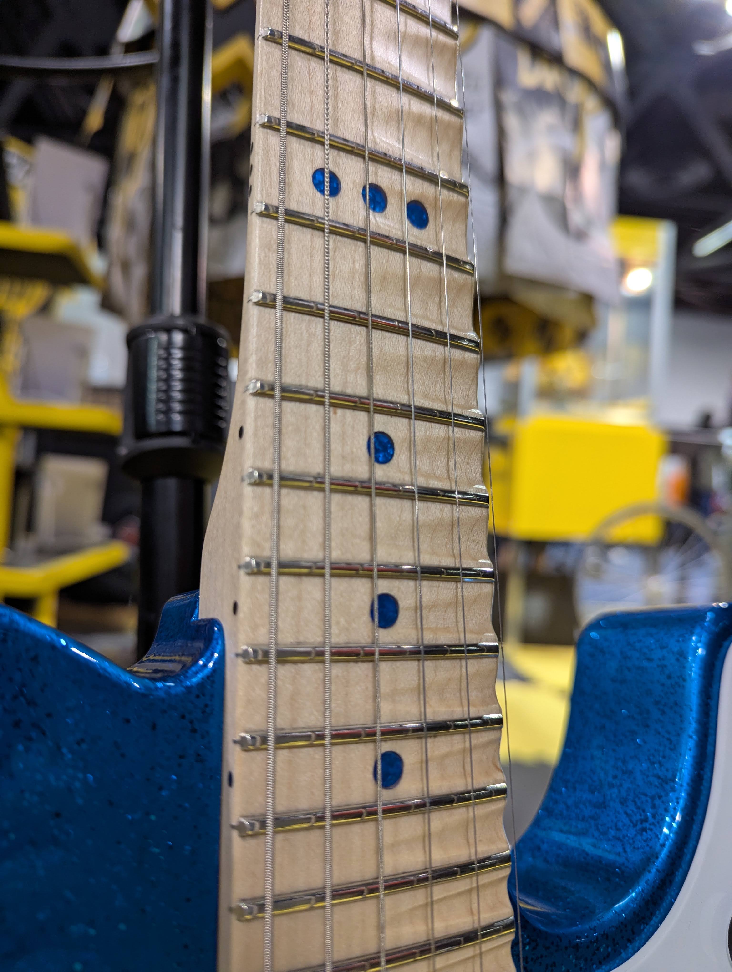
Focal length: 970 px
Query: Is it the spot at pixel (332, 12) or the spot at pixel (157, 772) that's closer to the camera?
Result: the spot at pixel (157, 772)
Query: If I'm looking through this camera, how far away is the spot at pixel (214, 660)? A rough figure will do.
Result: 18 cm
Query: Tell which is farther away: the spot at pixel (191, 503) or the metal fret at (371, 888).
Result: the spot at pixel (191, 503)
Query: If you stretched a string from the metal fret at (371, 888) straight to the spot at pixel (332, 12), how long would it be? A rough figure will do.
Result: 17 cm
